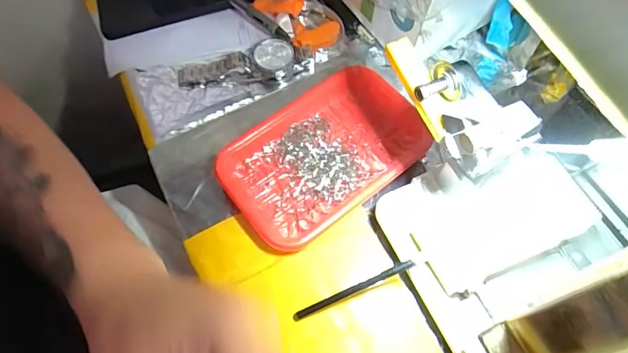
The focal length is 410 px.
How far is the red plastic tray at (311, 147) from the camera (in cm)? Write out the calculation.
Edge pixels: (243, 216), (404, 96)
True size ≈ 16.9 cm
Size in pixels = √((404 − 243)² + (216 − 96)²) = 201 px
Distance = focal length × true size ÷ size in pixels = 410 × 16.9 ÷ 201 = 34.5 cm
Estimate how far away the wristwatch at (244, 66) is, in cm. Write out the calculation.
Edge pixels: (176, 72), (311, 55)
True size ≈ 13.5 cm
Size in pixels = √((311 − 176)² + (72 − 55)²) = 136 px
Distance = focal length × true size ÷ size in pixels = 410 × 13.5 ÷ 136 = 40.7 cm
